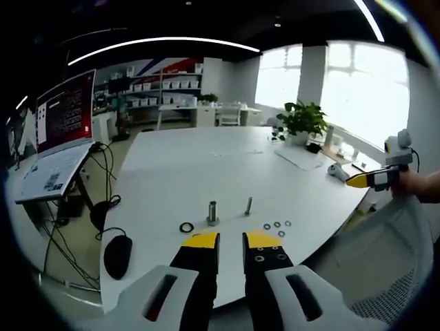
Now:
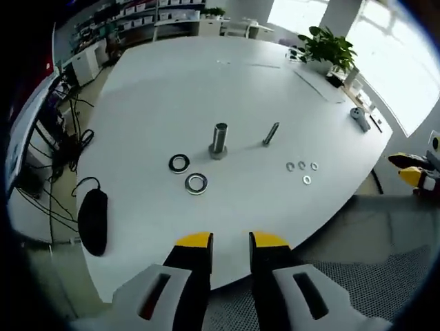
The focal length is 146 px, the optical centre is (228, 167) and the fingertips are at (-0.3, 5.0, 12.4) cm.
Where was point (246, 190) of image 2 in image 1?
[233, 243]
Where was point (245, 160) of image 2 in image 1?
[232, 225]
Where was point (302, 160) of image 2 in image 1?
[277, 220]
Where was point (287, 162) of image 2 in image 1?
[264, 223]
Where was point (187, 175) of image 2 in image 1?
[192, 235]
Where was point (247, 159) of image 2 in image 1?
[234, 225]
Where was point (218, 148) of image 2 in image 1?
[213, 219]
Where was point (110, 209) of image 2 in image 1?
[132, 250]
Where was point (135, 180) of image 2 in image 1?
[154, 235]
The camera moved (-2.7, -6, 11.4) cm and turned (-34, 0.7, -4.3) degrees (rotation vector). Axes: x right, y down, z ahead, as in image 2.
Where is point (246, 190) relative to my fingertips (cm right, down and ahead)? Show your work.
Match in image 1: (233, 243)
Lens distortion: too large to triangulate
Depth by eye ≈ 23.2 cm
Right of the camera ≈ 2.9 cm
Down from the camera ≈ 3.8 cm
From the fingertips = (right, down, depth) - fingertips = (2.9, 3.8, 23.2) - (-0.3, 5.0, 12.4) = (3.2, -1.2, 10.8) cm
Would closing now pinch that exact spot? no
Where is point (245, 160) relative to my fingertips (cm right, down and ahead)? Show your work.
Match in image 1: (232, 225)
Lens distortion: too large to triangulate
Depth by eye ≈ 25.9 cm
Right of the camera ≈ 3.1 cm
Down from the camera ≈ -1.1 cm
From the fingertips = (right, down, depth) - fingertips = (3.1, -1.1, 25.9) - (-0.3, 5.0, 12.4) = (3.4, -6.1, 13.5) cm
Would closing now pinch that exact spot? no
